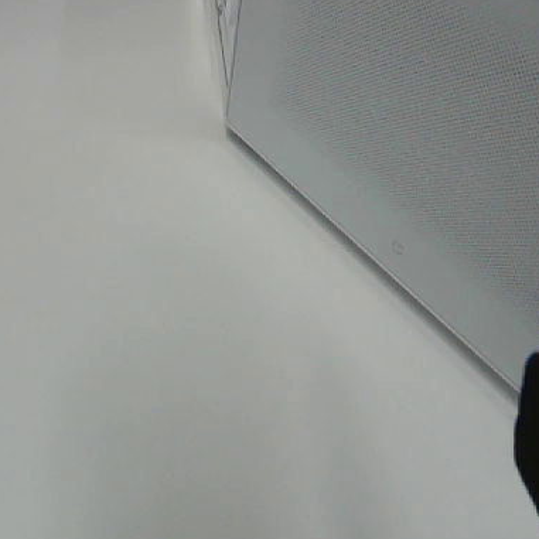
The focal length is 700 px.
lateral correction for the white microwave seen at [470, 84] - right
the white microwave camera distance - 13 inches
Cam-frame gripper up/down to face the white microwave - up
